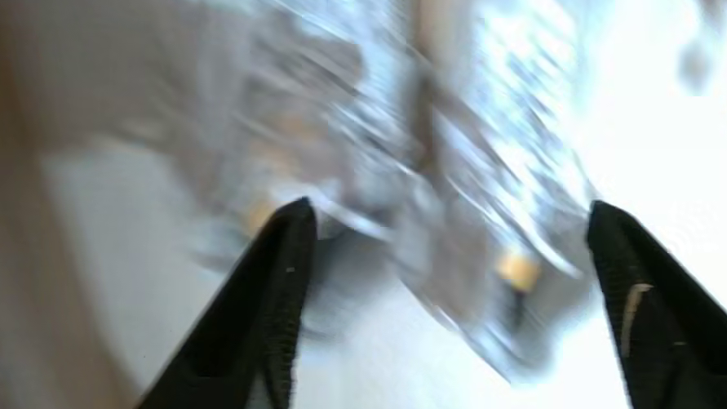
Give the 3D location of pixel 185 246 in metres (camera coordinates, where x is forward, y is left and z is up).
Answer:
(0.333, 0.109, -0.027)

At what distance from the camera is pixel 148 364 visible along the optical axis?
371 millimetres

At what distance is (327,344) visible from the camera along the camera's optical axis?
39.8 centimetres

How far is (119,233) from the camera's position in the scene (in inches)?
12.88

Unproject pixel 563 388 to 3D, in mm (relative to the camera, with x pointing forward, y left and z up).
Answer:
(462, -185, -171)

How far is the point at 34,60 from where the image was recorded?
278 millimetres

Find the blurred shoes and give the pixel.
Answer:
(455, 184)

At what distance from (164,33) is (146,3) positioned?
0.01m

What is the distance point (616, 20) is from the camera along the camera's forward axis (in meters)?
0.32

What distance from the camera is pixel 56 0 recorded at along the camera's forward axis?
0.868 feet

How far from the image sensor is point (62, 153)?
302mm

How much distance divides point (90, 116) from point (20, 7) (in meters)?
0.06

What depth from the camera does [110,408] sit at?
38.5 cm
